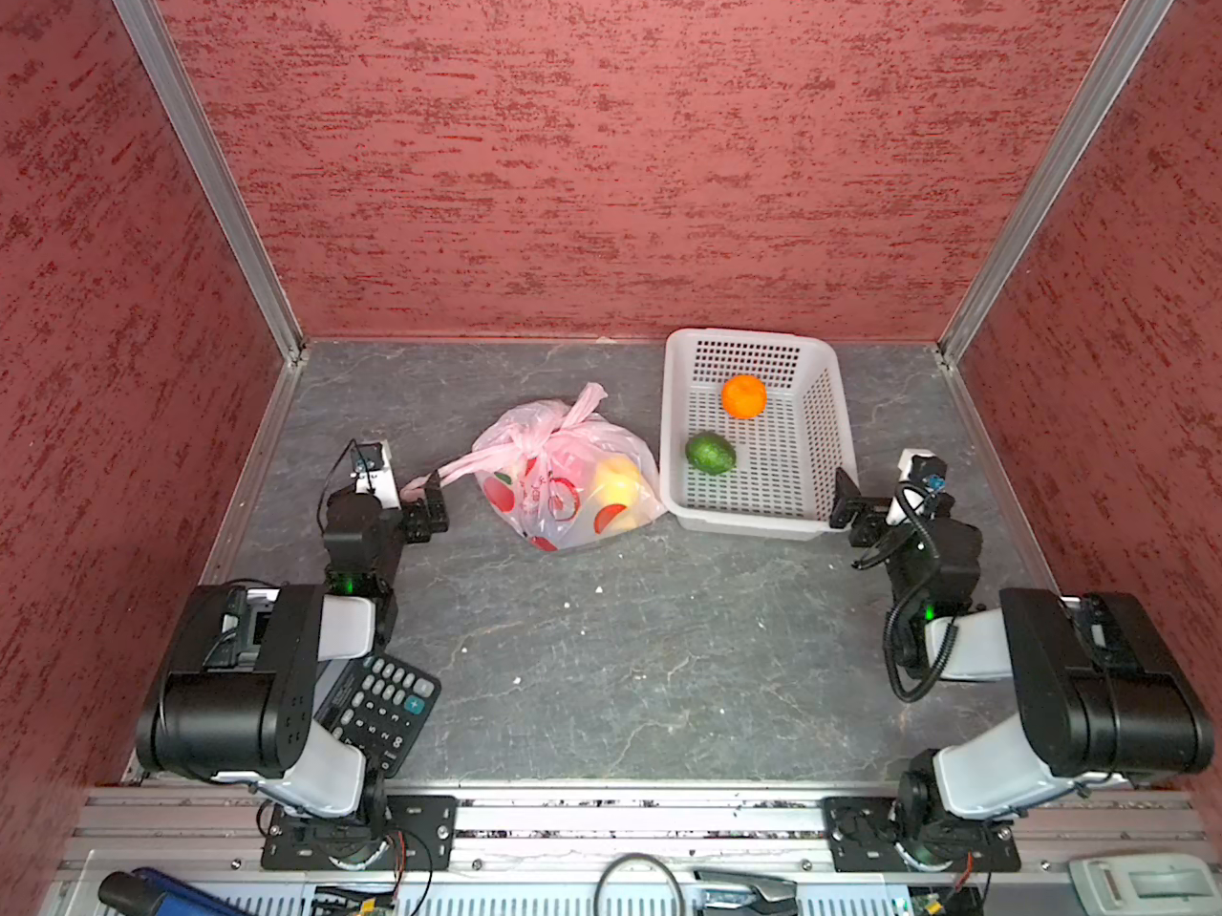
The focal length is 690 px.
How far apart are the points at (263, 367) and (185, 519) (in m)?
0.321
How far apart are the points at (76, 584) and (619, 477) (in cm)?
63.1
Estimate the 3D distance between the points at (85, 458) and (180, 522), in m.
0.213
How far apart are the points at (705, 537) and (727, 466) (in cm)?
10.8
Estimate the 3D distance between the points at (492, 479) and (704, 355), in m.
0.404
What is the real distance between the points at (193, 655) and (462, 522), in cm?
54.2
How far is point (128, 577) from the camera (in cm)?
84.1
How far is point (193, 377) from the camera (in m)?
0.983
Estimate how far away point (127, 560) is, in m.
0.845
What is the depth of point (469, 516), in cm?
101.7
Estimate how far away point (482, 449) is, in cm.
99.3
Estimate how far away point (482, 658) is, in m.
0.882
